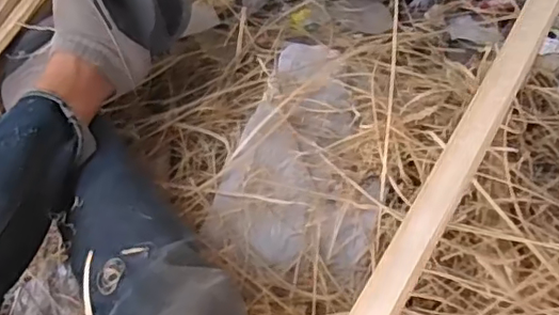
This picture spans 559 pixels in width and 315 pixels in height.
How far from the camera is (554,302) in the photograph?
0.686 metres

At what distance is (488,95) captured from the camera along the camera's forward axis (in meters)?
0.496

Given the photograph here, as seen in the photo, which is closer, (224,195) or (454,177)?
(454,177)

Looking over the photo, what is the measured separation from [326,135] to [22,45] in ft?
1.405

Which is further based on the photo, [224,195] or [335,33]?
[335,33]

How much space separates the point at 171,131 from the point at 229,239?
0.224 m

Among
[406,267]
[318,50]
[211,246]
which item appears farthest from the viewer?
[318,50]

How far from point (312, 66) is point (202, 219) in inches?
10.13

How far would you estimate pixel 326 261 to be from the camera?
71.9 cm

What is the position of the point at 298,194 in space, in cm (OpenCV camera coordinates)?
(2.1, 4.5, 74.0)

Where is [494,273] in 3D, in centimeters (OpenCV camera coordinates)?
(22.9, 12.5, 68.1)

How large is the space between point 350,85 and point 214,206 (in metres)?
0.255

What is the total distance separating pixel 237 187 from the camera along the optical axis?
0.746 metres

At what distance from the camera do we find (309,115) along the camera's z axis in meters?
0.787

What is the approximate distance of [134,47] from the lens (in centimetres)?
75.6

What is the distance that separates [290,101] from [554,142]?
0.353 metres

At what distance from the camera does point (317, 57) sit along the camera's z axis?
0.849 m

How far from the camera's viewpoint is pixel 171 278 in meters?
0.521

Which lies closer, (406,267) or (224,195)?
(406,267)

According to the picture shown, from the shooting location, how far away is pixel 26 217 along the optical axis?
575mm

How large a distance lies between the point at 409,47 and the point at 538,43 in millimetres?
445

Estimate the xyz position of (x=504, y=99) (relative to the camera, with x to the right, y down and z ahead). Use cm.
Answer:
(16.8, -4.3, 48.3)

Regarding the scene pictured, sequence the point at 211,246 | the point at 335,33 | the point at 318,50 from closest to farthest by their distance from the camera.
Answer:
the point at 211,246, the point at 318,50, the point at 335,33
